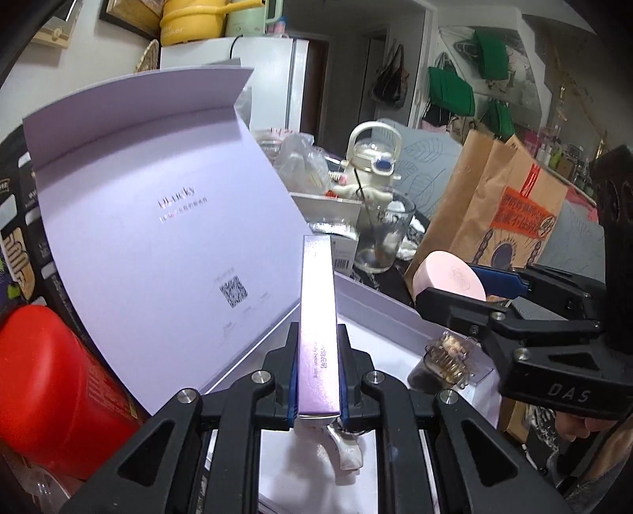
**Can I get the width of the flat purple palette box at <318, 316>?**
1.4 cm

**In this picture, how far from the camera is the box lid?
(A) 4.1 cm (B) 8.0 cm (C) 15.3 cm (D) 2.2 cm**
(C) 15.3 cm

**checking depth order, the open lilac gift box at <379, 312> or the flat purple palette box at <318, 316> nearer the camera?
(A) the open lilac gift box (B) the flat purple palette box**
(B) the flat purple palette box

